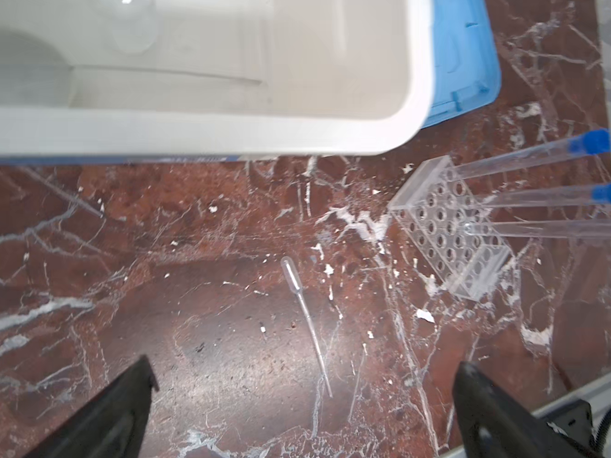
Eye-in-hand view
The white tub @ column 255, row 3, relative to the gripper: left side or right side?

left

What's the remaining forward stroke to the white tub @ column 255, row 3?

approx. 28.3 cm

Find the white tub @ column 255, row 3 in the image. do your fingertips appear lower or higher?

lower

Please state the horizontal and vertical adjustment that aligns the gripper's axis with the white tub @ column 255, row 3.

left: 3.9 cm, up: 11.7 cm

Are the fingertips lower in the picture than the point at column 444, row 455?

no

